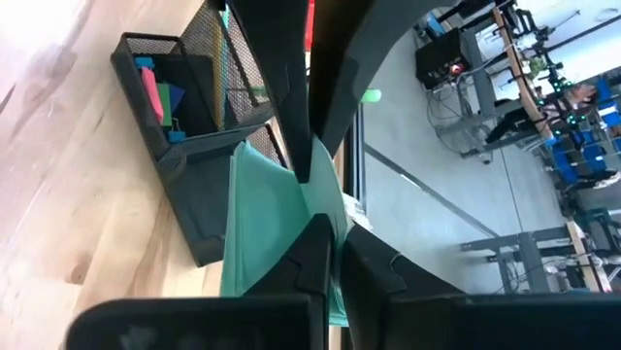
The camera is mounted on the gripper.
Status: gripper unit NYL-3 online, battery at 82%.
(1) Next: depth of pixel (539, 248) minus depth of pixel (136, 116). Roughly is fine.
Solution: 221 centimetres
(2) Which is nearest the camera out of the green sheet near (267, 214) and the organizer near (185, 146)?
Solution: The green sheet
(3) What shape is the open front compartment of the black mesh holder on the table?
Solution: Roughly rectangular
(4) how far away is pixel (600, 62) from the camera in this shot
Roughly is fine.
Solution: 360 centimetres
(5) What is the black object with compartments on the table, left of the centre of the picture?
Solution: It is a black mesh desk organizer.
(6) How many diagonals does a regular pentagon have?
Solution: A regular pentagon has five diagonals.
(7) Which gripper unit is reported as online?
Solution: The gripper unit reported as online is NYL-3.
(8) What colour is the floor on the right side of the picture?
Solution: Grey
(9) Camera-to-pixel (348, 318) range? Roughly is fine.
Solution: 9 centimetres
